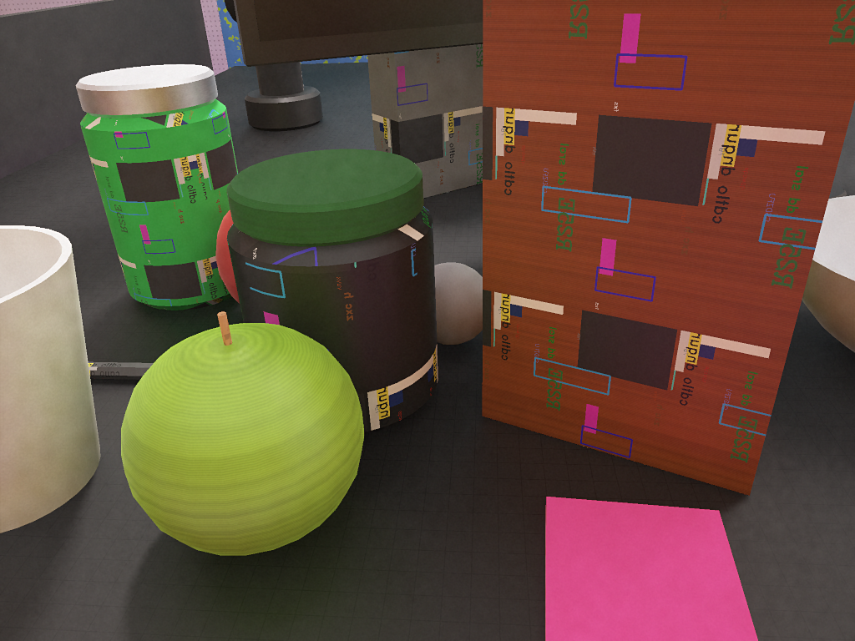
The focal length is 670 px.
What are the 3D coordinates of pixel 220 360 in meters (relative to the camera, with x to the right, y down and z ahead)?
(-0.060, 0.012, 0.193)

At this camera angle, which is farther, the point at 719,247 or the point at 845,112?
the point at 719,247

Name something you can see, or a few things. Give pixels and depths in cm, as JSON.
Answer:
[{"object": "jar", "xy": [343, 267], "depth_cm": 22.7}]

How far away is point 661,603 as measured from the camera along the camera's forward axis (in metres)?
0.192

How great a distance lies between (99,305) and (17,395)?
0.599ft

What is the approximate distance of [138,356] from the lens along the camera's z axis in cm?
33.0

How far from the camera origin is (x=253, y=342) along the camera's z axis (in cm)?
20.1

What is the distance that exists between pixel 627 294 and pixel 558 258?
0.026m

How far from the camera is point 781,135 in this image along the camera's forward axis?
17.8cm

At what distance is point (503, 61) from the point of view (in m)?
0.205

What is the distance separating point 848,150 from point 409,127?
397 mm

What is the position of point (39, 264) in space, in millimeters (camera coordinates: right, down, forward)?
(-146, -21, 250)

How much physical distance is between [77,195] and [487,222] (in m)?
0.460

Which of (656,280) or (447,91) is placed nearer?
(656,280)

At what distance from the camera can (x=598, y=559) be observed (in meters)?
0.207

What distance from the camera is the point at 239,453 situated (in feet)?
0.594

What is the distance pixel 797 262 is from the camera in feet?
0.623

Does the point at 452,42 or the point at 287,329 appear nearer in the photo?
the point at 287,329
